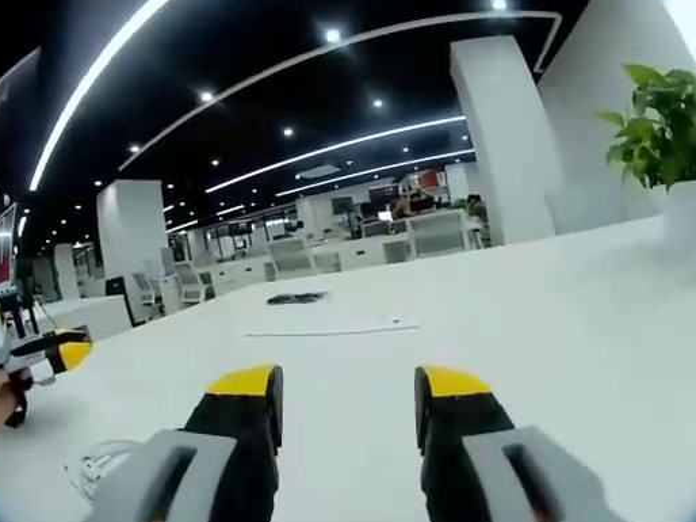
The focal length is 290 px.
Prompt: What's the distance to the surface at x=160, y=125 from the camera position, in feet? Return JSON.
Response: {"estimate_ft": 9.5}

Prompt: Could you tell me how far apart the surface at x=370, y=444 and the surface at x=331, y=355 really are, in feet? Return JSON.
Response: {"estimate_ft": 0.6}

Prompt: Compare the surface at x=331, y=355 with the surface at x=159, y=94: which one is closer to the camera? Return JSON.
Response: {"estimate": "surface at x=331, y=355"}

Prompt: Work out whether the surface at x=370, y=444 or the surface at x=536, y=229 is the more distant one. Return JSON.
Response: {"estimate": "surface at x=536, y=229"}

Prompt: How far does the surface at x=221, y=330 lie from the point of view of this shot, in feet? Return JSON.
Response: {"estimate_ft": 1.7}

Prompt: The surface at x=104, y=273 — depth, in feet? Return JSON.
Response: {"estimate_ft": 11.8}

